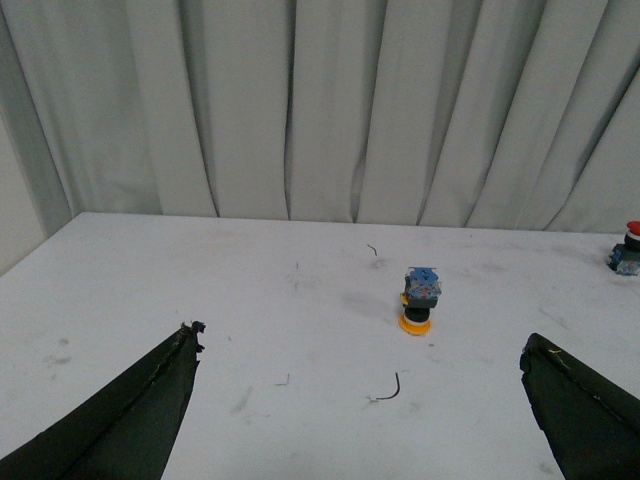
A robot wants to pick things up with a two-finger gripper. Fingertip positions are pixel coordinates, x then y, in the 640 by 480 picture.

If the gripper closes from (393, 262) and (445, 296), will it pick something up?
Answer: No

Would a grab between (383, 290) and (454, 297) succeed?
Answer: Yes

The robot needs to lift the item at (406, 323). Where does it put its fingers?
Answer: [[402, 277], [438, 318]]

